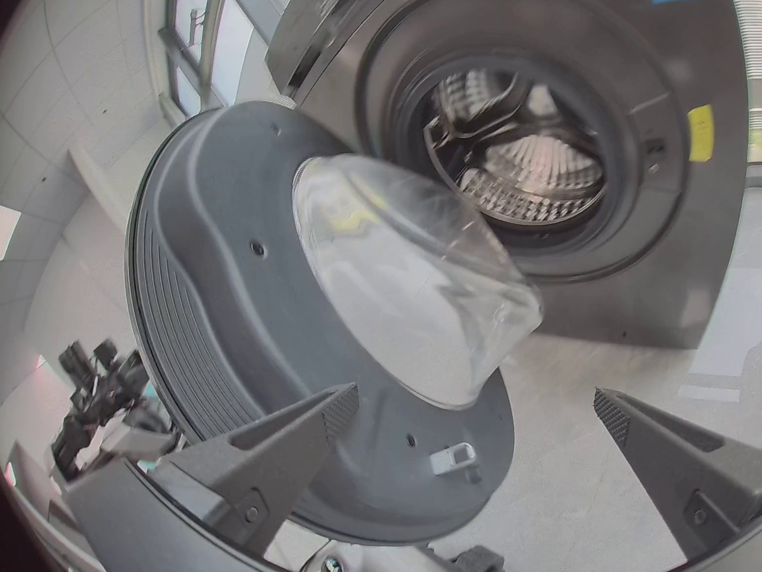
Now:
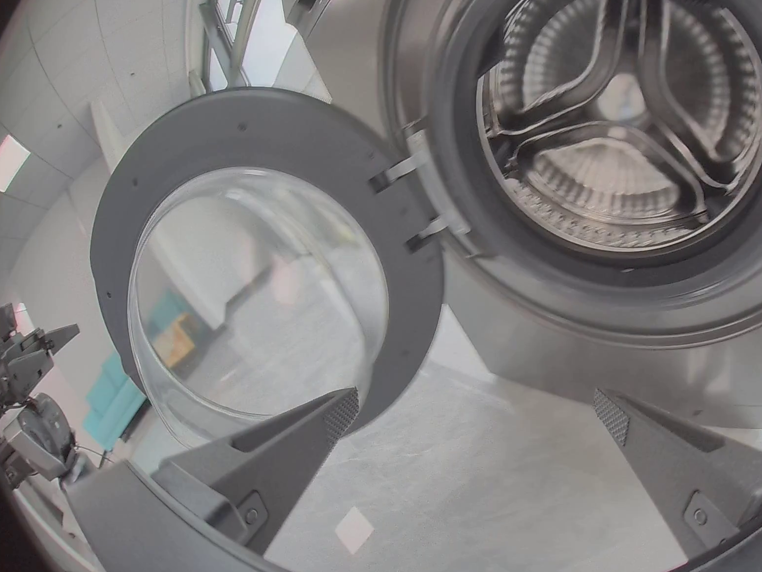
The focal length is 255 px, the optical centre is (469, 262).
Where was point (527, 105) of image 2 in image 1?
[473, 114]
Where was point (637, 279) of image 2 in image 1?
[545, 243]
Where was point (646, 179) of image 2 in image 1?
[575, 160]
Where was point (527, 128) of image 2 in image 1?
[476, 131]
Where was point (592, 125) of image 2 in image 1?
[525, 126]
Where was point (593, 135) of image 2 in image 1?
[528, 133]
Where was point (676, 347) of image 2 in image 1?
[582, 283]
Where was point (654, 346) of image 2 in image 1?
[568, 285]
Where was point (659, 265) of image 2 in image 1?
[558, 232]
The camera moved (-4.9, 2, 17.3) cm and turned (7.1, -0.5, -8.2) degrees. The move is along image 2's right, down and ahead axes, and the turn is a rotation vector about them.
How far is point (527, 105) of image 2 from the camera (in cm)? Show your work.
Match in image 1: (473, 114)
Lens distortion: too large to triangulate
Estimated depth ≈ 44.9 cm
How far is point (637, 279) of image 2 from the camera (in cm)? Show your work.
Match in image 1: (545, 243)
Lens distortion: too large to triangulate
Estimated depth ≈ 24.2 cm
